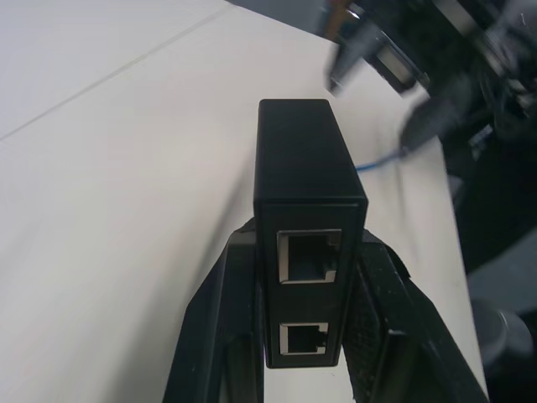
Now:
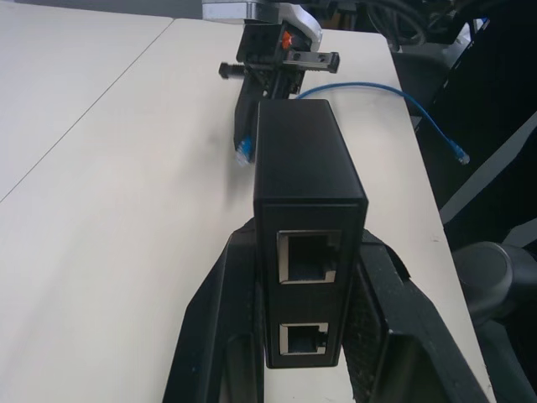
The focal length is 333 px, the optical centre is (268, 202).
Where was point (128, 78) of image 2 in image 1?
[177, 47]
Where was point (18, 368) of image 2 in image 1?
out of view
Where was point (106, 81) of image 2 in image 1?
[154, 43]
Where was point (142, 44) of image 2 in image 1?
[195, 18]
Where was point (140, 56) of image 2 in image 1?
[192, 30]
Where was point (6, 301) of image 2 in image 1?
out of view
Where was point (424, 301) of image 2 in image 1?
on the gripper
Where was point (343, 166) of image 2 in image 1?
on the gripper
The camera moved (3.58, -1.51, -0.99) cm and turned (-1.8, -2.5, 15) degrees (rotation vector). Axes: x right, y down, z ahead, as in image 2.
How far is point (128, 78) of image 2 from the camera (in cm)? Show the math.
In image 1: (177, 47)
Lens distortion: small
With the camera's turn undone = (177, 47) rotated by (1.8, 2.5, -15) degrees = (153, 64)
Parallax in x = 153 − 128 = 25 px
Pixels from centre = 153 − 268 = -115 px
Depth = (focal length × move right − pixels from centre × move ahead) / parallax = (333 × 3.58 − (-115) × (-0.99)) / 25 = (1192.14 − 113.85) / 25 = 1078.29 / 25 = 43.1 cm
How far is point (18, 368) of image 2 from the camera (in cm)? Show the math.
In image 1: out of view, so can't triangulate
Depth by eye ≈ 19.3 cm
